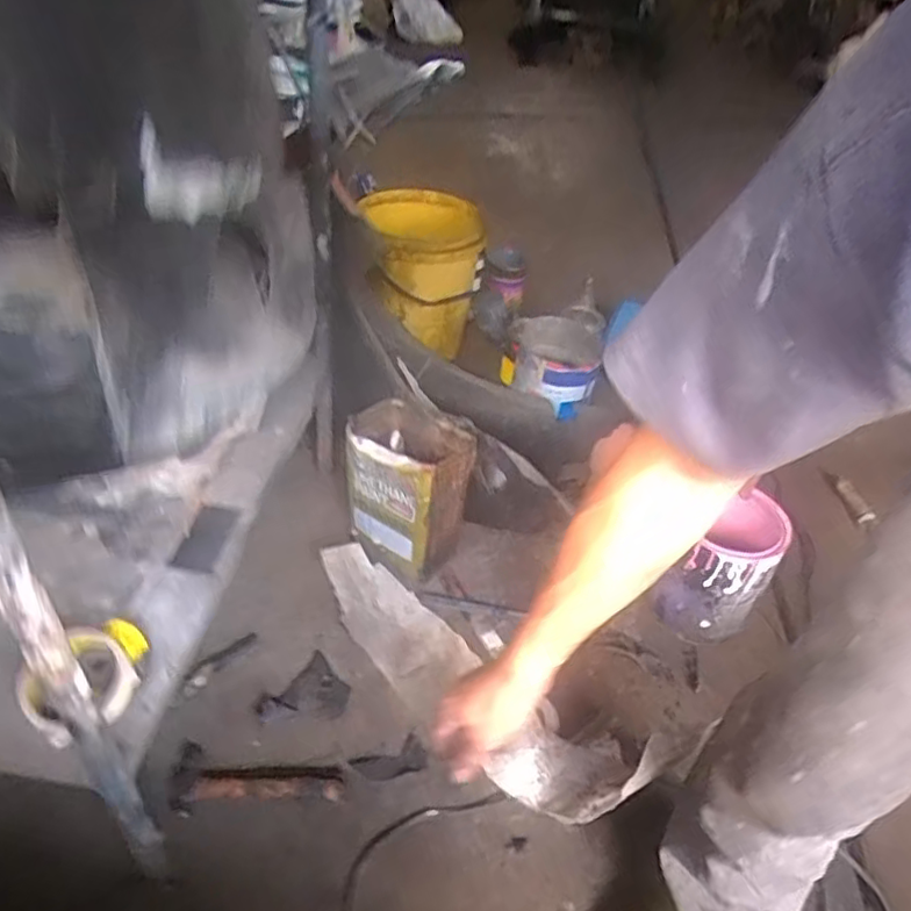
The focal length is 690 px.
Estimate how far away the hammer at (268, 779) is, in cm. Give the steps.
Opposite edges: (171, 769), (341, 797)
Actual span across the view ≈ 20.8 cm
Span in pixels = √((341 - 171)² + (797 - 769)²) = 172 px
Distance = focal length · actual span / span in pixels = 690 · 20.8 / 172 = 83.4 cm
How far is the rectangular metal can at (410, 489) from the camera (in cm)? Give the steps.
Opposite edges: (410, 399), (411, 582)
Actual span across the view ≈ 28.2 cm
Span in pixels = √((411 - 410)² + (582 - 399)²) = 183 px
Distance = focal length · actual span / span in pixels = 690 · 28.2 / 183 = 106.3 cm
